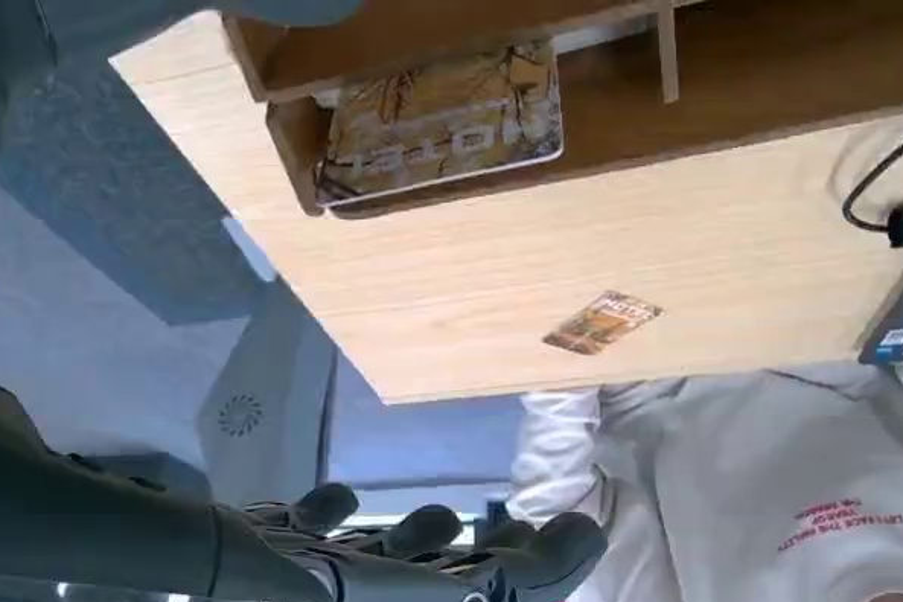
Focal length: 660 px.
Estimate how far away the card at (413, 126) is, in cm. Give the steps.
Actual size ≈ 5.3 cm
Edges: (326, 145), (558, 95)
Size in the image = √((558 − 326)² + (145 − 95)²) = 237 px
Depth = focal length × actual size ÷ size in the image = 660 × 5.3 ÷ 237 = 14.8 cm
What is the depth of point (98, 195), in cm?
150.6
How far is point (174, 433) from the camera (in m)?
2.914
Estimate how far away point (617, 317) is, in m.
0.506
